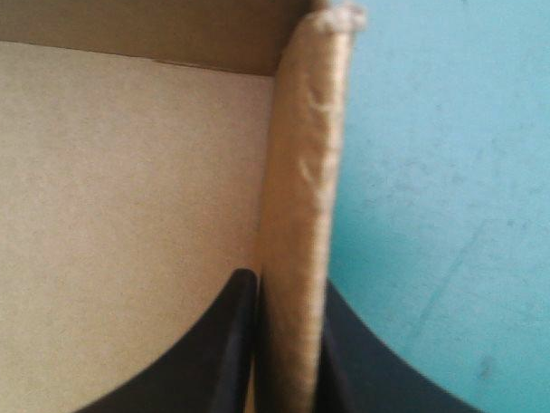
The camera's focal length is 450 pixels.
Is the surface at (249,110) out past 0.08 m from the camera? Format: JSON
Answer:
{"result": true}
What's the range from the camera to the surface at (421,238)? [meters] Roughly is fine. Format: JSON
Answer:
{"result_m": 0.18}
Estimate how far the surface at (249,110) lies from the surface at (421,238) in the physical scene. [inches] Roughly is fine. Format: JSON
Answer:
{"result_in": 3}
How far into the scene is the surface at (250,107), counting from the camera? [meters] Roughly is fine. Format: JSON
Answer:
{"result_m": 0.17}
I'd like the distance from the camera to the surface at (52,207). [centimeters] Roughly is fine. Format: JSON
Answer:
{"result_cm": 18}
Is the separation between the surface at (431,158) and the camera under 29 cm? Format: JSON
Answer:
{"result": true}
